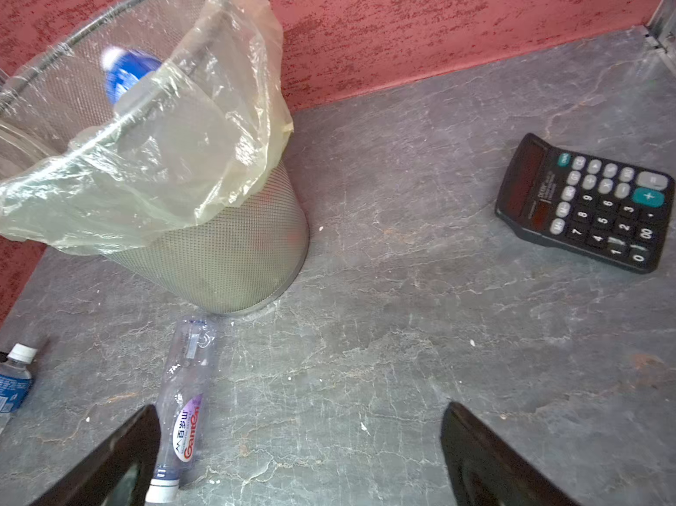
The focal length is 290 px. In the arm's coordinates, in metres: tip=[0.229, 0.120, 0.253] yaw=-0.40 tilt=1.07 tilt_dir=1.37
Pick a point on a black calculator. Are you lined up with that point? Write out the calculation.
Black calculator: at (581, 203)
Going straight down, the gripper lands at: (384, 445)
Error right in the image ~ 0.237 m
Error up in the image ~ 0.204 m
Image right, in the arm's axes = (cos(yaw), sin(yaw)) = (cos(-0.40), sin(-0.40)) = (0.921, -0.389)
Image up, in the arm's axes = (-sin(yaw), cos(yaw)) = (0.389, 0.921)
Move = error right * image right + error up * image up = 0.237 * (0.921, -0.389) + 0.204 * (0.389, 0.921) = (0.298, 0.096) m
Target = tip + move = (0.229, 0.120) + (0.298, 0.096) = (0.527, 0.216) m
Length of the move = sqrt(0.298**2 + 0.096**2) = 0.313 m
Lined up (within 0.02 m)? 0.313 >= 0.02, so no
